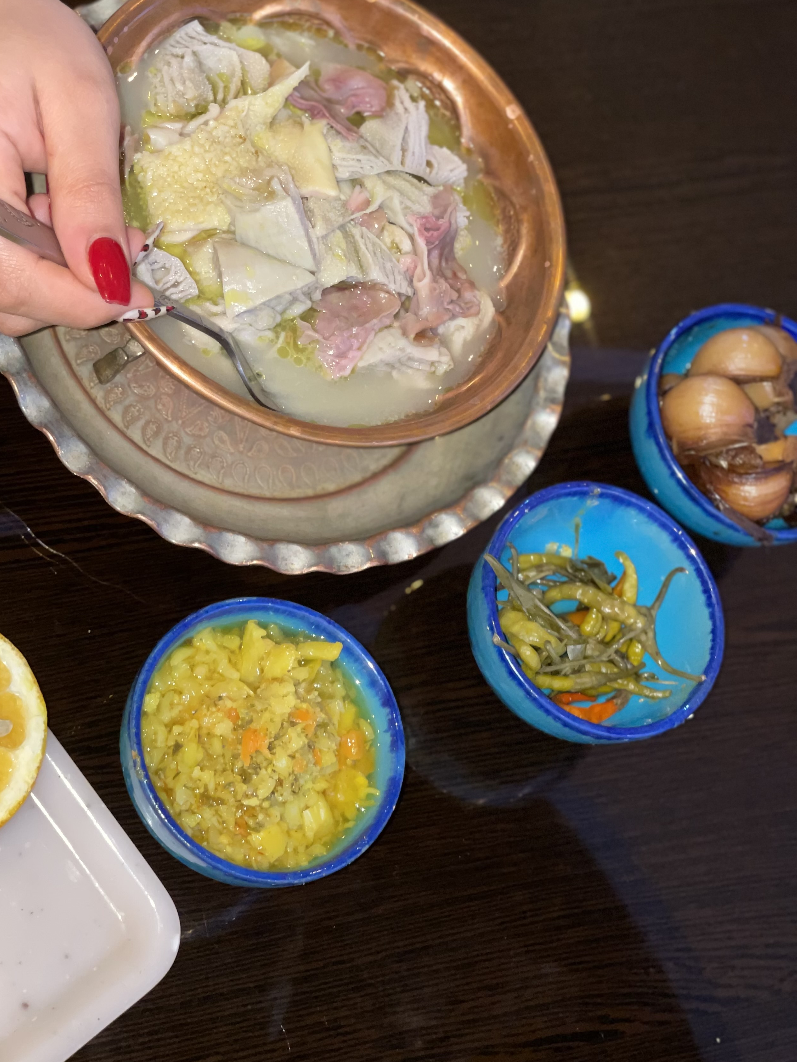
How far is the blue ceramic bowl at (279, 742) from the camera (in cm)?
75.2
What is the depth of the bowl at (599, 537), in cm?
81.3
